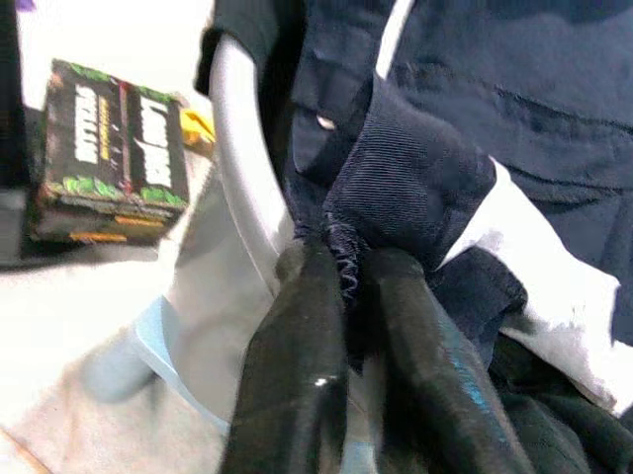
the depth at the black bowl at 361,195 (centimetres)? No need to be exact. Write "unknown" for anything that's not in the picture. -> unknown
Depth reading at the surface at 21,64 (centimetres)? No need to be exact. -> ~47 centimeters
What distance is the navy garment at 406,189 from the camera at (centimetres)? No need to be exact. Write "unknown" for anything that's not in the picture. -> ~10 centimeters
